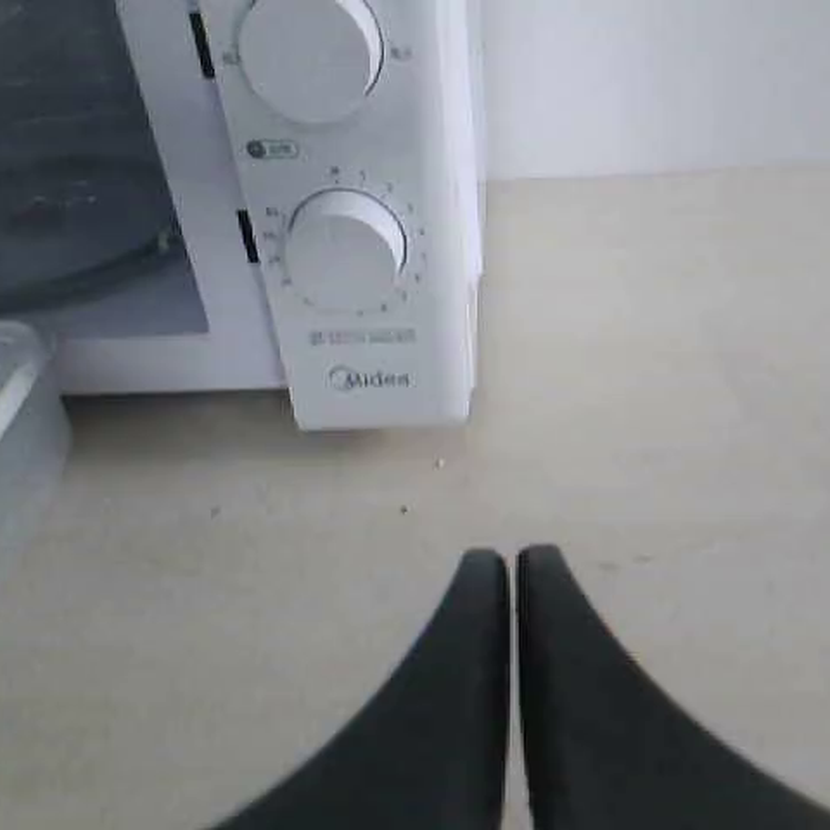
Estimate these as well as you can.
Is the white plastic container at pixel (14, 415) sitting left or right of the fingertips? left
you're the gripper. is the microwave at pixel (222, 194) less than 0.2 m from your fingertips? (Y/N) N
Report the distance the white plastic container lies ahead of the fingertips along the gripper's heading. approximately 0.234 m
